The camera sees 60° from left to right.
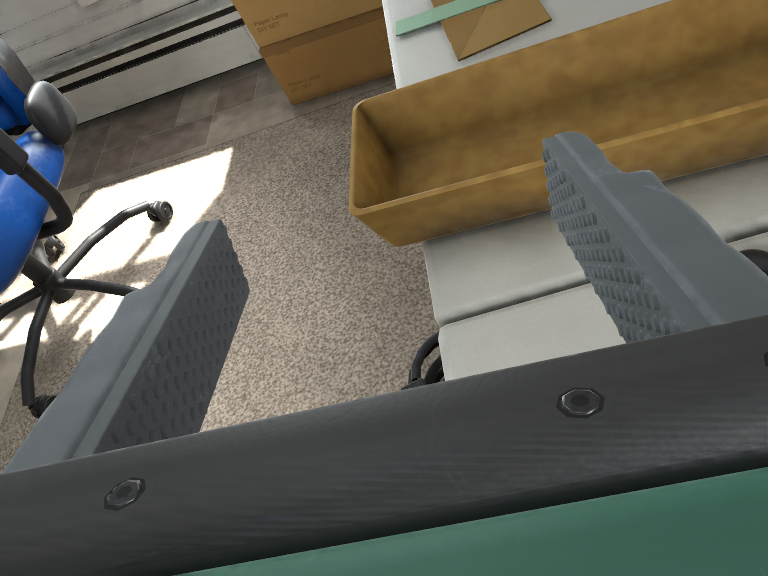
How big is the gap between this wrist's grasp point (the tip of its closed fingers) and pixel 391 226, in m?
0.346

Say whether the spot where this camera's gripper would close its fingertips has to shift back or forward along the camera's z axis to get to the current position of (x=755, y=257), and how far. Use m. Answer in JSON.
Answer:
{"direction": "forward", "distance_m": 0.241}

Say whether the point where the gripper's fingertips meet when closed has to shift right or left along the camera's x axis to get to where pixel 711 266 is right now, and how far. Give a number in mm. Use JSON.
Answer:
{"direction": "right", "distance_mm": 49}

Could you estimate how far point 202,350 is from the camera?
151mm

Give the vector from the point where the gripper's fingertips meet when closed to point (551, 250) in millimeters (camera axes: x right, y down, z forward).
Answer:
(126, -9, 321)

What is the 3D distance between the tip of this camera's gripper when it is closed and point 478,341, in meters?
0.311

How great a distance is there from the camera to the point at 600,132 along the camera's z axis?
54.8 centimetres

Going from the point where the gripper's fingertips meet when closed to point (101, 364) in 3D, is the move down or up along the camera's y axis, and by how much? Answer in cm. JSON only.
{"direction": "down", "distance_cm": 3.4}

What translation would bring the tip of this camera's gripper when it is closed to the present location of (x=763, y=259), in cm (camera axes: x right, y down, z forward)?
(24.1, 0.1, 23.8)

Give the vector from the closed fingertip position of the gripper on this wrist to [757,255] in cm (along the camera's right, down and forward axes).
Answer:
(23.8, -0.2, 24.1)

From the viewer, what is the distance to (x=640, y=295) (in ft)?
0.355

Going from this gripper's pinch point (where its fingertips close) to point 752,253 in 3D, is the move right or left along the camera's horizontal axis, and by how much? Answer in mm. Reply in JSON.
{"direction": "right", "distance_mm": 236}

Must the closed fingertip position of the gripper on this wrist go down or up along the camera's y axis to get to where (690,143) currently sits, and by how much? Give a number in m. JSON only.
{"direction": "up", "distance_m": 0.081}

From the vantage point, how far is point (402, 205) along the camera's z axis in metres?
0.504

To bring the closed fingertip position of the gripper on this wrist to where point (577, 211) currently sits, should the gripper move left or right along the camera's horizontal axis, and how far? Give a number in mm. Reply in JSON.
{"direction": "right", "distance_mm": 42}

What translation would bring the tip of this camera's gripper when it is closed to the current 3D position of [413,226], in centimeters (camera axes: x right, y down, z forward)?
(2.3, -3.0, 34.7)

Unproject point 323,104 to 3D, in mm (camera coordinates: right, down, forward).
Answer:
(-187, -566, 2049)
